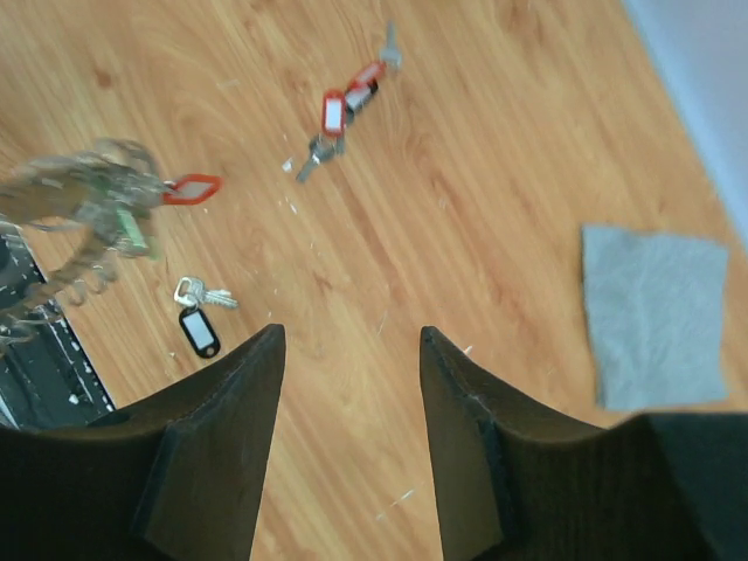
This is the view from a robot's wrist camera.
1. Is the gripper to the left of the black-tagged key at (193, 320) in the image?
No
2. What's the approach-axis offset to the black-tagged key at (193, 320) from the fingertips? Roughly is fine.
14 cm
